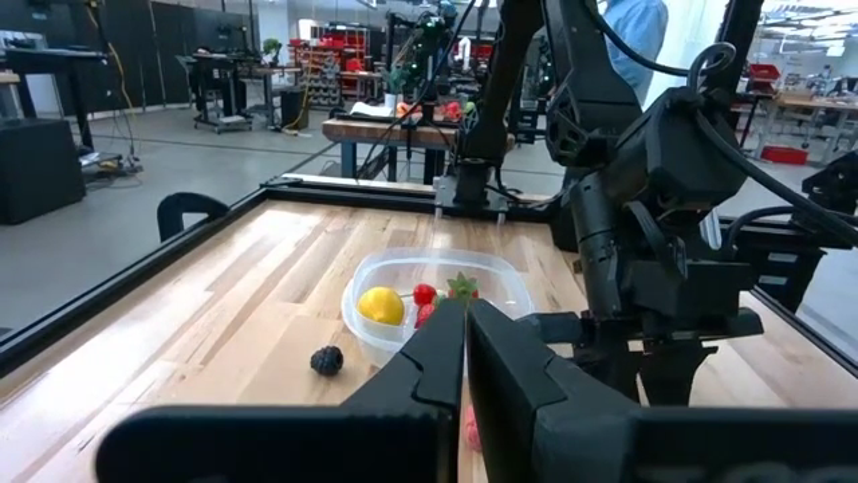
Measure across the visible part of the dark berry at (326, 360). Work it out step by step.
Actual size: about 2.8 cm
Endpoints: (310, 360), (343, 360)
Size in pixels = 343 - 310 = 33 px
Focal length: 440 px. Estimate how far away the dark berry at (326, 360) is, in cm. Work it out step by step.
Depth = focal length * actual size / size in pixels = 440 * 2.8 / 33 = 37.3 cm
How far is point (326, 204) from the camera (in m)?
0.755
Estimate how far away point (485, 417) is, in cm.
8.4
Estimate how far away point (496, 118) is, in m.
0.680
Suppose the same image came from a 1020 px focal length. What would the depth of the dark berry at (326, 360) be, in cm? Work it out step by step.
Depth = focal length * actual size / size in pixels = 1020 * 2.8 / 33 = 86.5 cm
